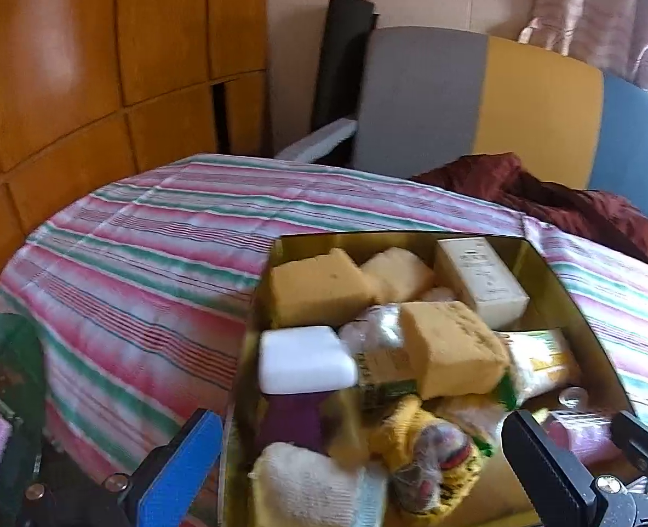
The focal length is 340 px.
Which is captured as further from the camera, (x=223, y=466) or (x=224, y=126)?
(x=224, y=126)

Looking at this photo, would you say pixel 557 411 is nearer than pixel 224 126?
Yes

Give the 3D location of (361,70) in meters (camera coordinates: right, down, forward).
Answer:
(0.109, -0.678, 1.032)

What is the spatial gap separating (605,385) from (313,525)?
23.7 centimetres

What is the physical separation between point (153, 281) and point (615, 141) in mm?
1185

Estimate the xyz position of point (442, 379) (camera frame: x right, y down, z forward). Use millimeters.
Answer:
(70, 68, 183)

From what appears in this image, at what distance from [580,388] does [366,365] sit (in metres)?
0.171

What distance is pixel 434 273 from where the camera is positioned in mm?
307

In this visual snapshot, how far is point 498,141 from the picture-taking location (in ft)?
2.827

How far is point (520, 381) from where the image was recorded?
0.189 m

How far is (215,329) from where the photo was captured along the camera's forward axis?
30.7 centimetres

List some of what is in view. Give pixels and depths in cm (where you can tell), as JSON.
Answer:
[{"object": "cluttered glass side table", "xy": [13, 365]}, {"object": "white bar", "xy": [302, 358], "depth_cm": 20.3}, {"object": "folded towel", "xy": [308, 498], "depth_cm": 13.9}]

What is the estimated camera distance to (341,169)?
2.011ft

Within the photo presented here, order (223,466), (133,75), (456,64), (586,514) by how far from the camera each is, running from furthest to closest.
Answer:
(456,64)
(133,75)
(223,466)
(586,514)

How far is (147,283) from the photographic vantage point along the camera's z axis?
0.373 metres

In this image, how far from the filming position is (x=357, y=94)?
1073 millimetres

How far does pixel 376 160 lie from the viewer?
1057 millimetres

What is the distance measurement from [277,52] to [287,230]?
3.949 ft
